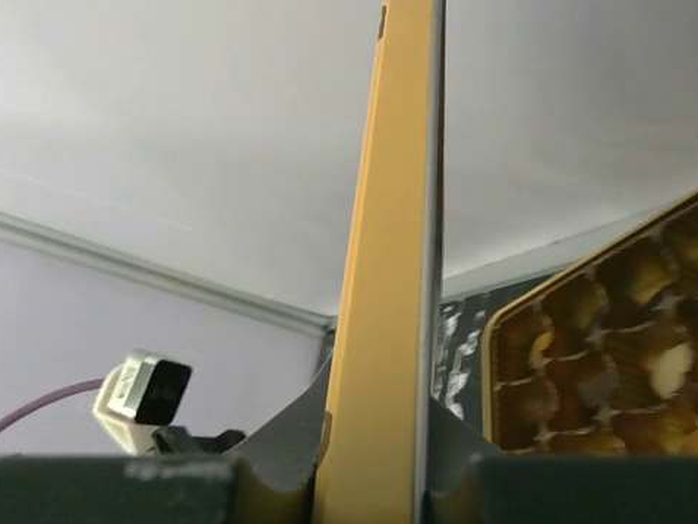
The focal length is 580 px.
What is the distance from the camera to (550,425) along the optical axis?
31.0cm

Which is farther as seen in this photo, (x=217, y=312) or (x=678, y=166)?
(x=217, y=312)

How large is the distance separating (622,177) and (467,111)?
0.109 meters

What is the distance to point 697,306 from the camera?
0.253 metres

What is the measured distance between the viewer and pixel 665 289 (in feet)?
0.894

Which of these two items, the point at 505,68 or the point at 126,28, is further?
the point at 126,28

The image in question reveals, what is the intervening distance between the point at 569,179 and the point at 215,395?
615 mm

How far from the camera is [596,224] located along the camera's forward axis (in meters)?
0.410

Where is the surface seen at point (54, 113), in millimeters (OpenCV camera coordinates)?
(-224, -113, 448)

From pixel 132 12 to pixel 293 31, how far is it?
0.296 feet

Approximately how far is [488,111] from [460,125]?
0.022m

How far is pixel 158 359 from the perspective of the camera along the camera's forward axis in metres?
0.365

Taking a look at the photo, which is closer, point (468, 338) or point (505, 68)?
point (505, 68)

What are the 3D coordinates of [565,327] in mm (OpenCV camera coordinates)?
(126, 38, 327)

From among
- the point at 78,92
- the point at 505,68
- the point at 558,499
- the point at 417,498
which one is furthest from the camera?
the point at 78,92

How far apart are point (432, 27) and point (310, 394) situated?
0.076 metres

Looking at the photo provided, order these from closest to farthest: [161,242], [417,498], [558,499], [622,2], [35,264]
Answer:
[558,499] < [417,498] < [622,2] < [161,242] < [35,264]

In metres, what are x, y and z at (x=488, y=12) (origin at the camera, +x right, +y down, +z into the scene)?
(0.062, -0.111, 0.257)

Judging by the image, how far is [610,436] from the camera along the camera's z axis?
274mm

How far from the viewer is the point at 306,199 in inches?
19.33

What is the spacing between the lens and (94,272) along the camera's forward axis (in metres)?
0.794

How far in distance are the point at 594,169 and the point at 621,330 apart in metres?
0.111

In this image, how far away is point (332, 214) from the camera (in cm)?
51.0
